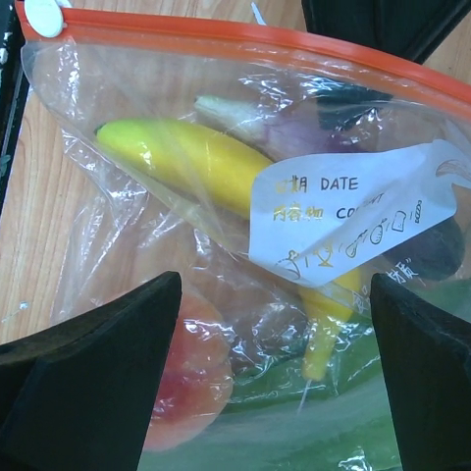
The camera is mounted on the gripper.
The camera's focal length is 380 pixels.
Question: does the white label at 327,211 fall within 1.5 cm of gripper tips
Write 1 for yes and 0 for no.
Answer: 0

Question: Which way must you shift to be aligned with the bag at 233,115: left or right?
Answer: left

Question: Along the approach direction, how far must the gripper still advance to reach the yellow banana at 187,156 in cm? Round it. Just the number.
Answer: 6

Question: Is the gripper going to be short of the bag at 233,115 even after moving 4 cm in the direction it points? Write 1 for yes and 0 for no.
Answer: 1

